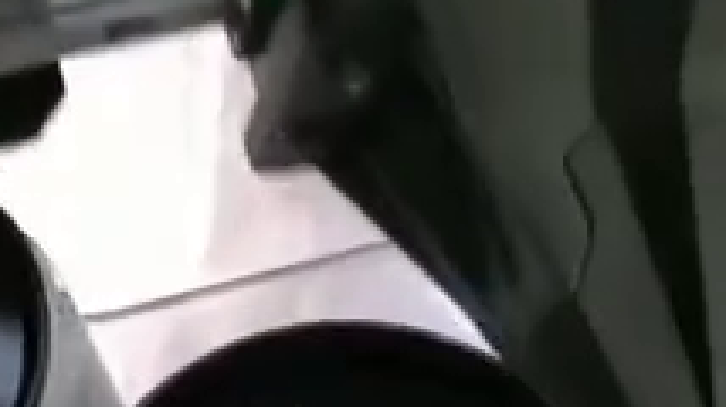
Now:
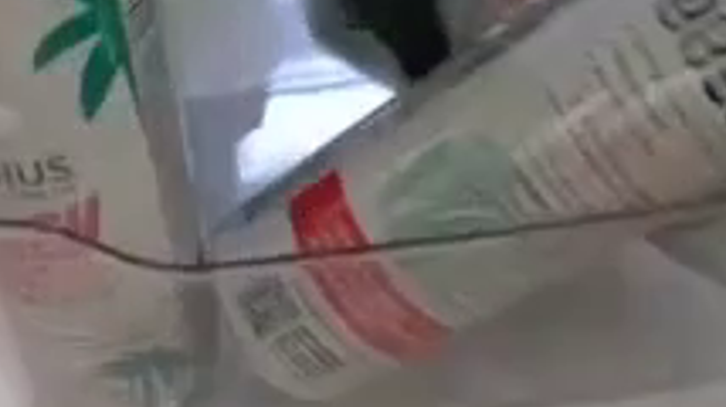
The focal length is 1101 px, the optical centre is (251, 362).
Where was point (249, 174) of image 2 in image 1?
out of view
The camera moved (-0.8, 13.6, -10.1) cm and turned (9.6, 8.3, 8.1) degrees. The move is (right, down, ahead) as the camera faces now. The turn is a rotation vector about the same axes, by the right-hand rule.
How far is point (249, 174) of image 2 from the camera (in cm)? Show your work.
In image 1: out of view, so can't triangulate
Depth ≈ 37.7 cm
